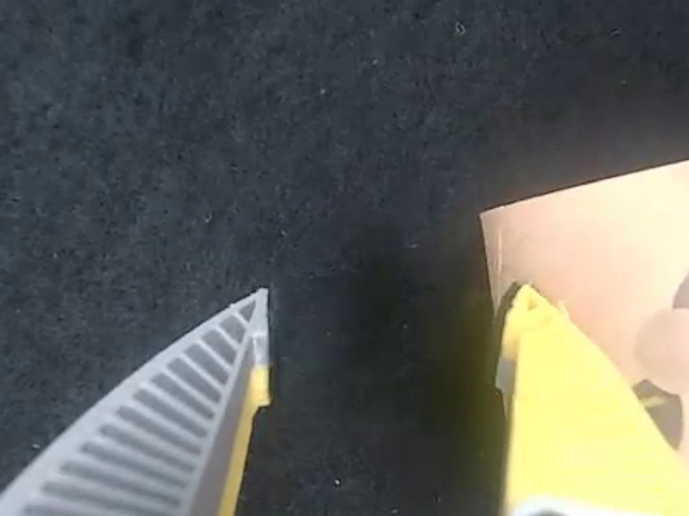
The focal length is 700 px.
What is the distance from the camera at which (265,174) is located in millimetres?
151

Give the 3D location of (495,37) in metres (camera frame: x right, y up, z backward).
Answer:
(0.033, 0.048, -0.151)

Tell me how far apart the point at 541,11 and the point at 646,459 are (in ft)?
0.330

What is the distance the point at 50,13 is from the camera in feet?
0.458

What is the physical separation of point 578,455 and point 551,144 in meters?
0.086

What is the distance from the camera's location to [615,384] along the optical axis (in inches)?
4.06

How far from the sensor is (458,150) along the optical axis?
0.154m

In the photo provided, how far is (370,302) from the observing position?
0.523 ft

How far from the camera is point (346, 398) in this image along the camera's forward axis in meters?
0.164

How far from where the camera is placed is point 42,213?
14.8cm

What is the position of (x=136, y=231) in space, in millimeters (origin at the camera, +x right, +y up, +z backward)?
(-45, 6, -150)

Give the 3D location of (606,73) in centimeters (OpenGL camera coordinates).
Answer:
(5.9, 4.1, -15.5)

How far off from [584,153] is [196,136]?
0.087 metres

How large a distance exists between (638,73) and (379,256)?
7.2 cm

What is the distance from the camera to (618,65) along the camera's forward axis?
0.508 ft

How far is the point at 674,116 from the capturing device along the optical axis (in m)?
0.159

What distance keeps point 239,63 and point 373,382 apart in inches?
3.05
